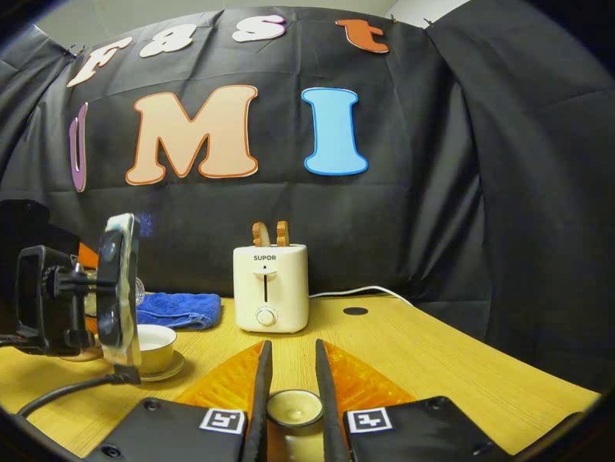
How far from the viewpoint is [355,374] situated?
0.300 feet

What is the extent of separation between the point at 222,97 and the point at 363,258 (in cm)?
62.7

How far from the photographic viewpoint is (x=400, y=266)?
0.631 metres

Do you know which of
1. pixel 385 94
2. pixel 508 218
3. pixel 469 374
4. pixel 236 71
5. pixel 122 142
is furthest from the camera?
pixel 385 94

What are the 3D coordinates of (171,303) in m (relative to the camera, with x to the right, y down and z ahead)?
(-0.279, 0.169, 0.439)

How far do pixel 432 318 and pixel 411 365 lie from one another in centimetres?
19.5

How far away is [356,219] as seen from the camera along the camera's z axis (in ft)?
2.023

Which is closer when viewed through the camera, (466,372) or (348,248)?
(466,372)

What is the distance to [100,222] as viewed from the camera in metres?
0.553

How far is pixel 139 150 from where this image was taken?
535mm

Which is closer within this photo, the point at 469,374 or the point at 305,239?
the point at 469,374

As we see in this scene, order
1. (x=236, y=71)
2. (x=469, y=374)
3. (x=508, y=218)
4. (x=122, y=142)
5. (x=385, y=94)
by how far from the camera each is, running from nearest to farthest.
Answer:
(x=469, y=374) → (x=508, y=218) → (x=122, y=142) → (x=236, y=71) → (x=385, y=94)

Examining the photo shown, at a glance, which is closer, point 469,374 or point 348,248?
point 469,374

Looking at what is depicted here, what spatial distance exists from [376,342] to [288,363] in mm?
145

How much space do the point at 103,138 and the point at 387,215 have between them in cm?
88.6

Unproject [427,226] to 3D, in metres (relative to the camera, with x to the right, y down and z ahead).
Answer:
(0.323, -0.014, 0.614)

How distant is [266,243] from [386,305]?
1.063ft

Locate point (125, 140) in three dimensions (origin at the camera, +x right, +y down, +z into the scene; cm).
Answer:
(-52.3, -30.4, 53.3)

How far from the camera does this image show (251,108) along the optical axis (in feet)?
1.914

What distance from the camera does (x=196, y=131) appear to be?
22.02 inches

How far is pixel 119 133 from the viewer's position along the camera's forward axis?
20.84 inches

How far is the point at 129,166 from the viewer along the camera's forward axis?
54.2cm

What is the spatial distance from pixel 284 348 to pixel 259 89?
70.5cm
